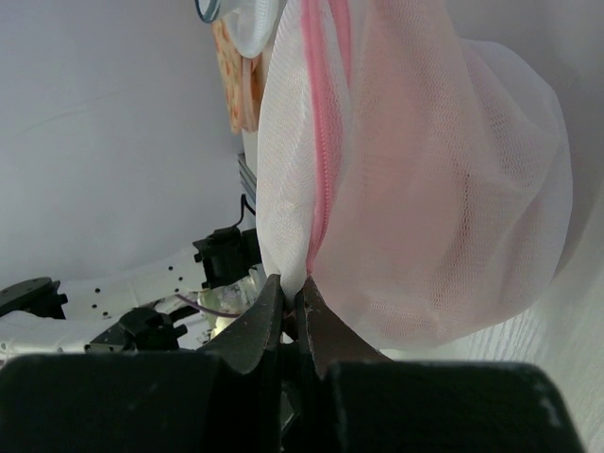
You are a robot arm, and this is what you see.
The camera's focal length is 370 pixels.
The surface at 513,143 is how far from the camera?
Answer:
14.3 centimetres
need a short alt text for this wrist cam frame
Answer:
A robot gripper pinches a mesh fabric item over a pale surface, with another robot arm off to the left.
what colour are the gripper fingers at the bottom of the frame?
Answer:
The gripper fingers are black.
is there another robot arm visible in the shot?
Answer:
Yes, on the left side.
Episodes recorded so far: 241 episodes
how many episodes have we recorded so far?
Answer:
We have recorded 241 episodes so far.
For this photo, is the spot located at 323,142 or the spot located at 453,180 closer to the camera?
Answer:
the spot located at 323,142
